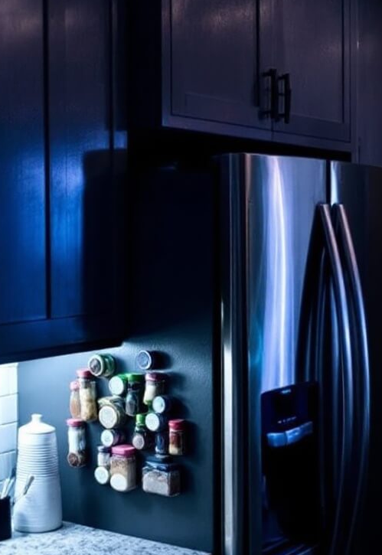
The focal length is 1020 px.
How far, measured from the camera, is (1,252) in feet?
6.58

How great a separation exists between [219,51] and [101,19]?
13.1 inches

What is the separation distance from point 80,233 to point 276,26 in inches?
33.4

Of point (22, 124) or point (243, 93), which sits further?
point (243, 93)

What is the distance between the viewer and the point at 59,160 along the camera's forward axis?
2.14m

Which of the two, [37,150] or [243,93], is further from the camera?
[243,93]

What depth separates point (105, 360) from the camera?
236 cm

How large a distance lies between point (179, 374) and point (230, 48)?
2.67ft

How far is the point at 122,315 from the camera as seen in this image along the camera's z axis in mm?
2314

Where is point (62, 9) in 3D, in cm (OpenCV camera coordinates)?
(-27, -56, 214)

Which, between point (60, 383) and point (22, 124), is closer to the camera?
point (22, 124)

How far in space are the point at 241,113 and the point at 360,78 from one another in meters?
0.75

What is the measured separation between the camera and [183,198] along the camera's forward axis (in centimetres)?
225

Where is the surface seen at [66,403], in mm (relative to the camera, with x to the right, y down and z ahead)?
(-299, 305, 2435)

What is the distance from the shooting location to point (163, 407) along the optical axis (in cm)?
226

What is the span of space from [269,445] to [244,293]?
0.36 meters

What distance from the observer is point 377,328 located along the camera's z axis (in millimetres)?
2772

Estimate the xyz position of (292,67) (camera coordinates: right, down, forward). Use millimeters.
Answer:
(269, -558, 2730)

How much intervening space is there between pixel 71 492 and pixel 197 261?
2.20ft

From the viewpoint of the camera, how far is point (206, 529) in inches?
87.4

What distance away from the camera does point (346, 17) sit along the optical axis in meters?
2.99
